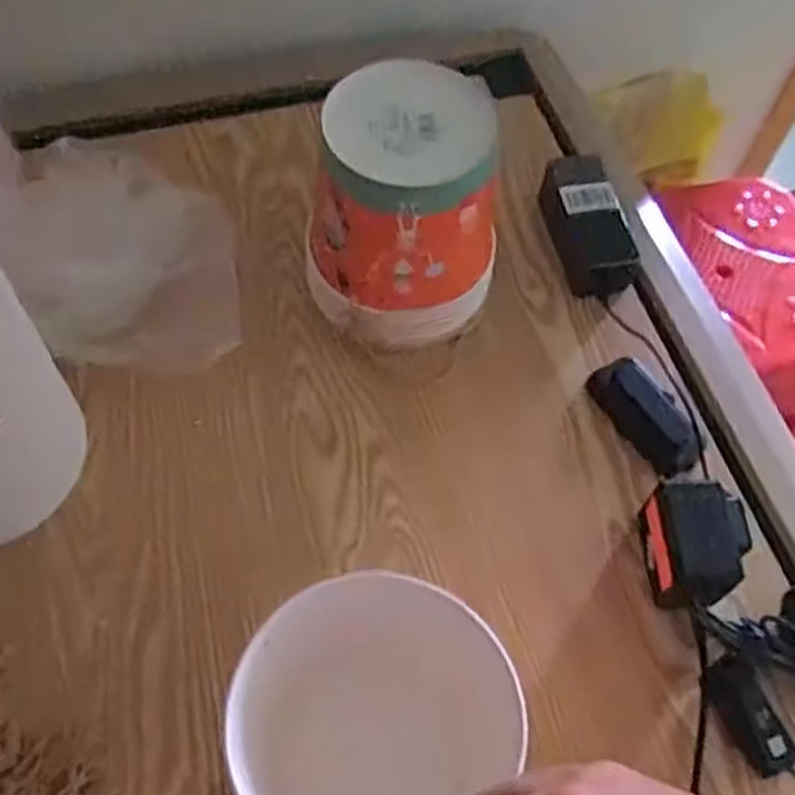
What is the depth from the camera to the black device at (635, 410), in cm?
71.5
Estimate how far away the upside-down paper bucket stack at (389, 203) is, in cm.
69.6
